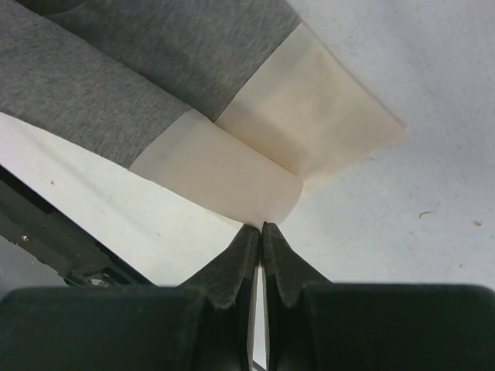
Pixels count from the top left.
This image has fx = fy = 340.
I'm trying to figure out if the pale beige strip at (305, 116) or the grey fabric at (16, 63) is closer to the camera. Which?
The grey fabric
